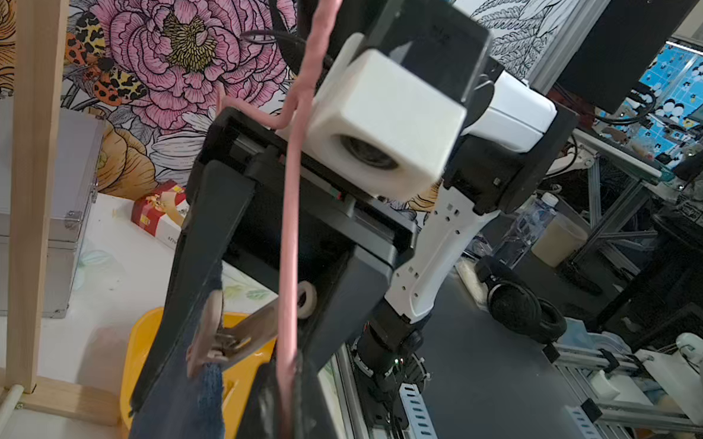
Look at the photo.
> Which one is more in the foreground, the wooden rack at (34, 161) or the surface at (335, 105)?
That's the surface at (335, 105).
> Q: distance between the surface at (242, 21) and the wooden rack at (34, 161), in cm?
Estimated: 45.9cm.
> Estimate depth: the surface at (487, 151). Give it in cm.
I'd say 46.7cm.
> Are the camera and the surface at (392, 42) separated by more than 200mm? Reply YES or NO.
NO
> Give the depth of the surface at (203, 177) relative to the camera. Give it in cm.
14.9cm, roughly.
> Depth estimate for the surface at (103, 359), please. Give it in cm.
Maybe 50.0cm.
